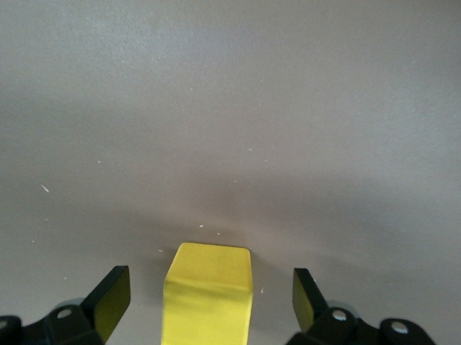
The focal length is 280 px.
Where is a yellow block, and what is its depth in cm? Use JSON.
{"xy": [209, 282], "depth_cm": 15.3}
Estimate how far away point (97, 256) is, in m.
0.200
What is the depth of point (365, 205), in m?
0.189
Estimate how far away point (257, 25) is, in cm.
16.8
